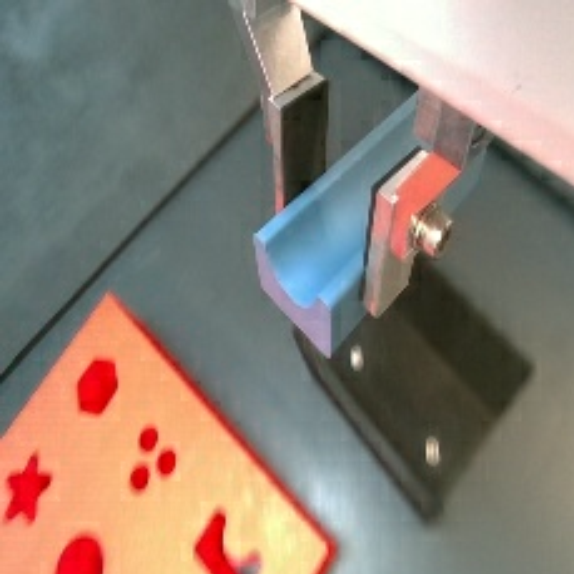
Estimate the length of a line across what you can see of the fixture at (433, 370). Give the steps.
Real span ≈ 11.0 cm
Endpoints: (357, 430), (492, 326)
Span in the image = sqrt((492 - 357)^2 + (430 - 326)^2) = 170 px
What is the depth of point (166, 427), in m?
0.274
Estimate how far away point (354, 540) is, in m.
0.278
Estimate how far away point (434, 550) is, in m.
0.268
